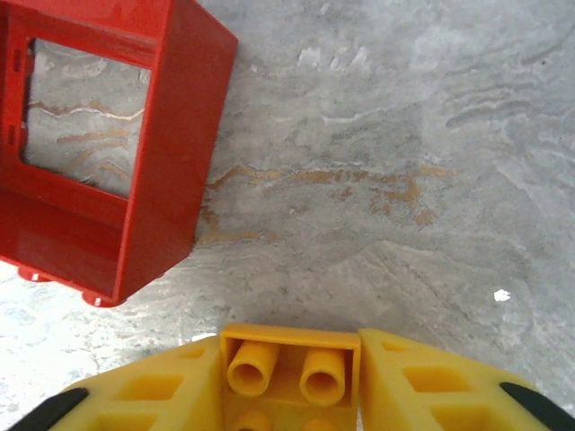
The spot at pixel (294, 51) has a depth from the camera of 3.2 inches.
The distance from the camera to the spot at pixel (240, 241) comes out to 3.7 inches.
From the lens, the spot at pixel (64, 66) is about 3.7 inches away.
Going straight from the spot at pixel (64, 66) to the spot at pixel (403, 101) covers 3.5 inches.
In this image, the depth of the spot at pixel (207, 209) is roughly 3.7 inches.
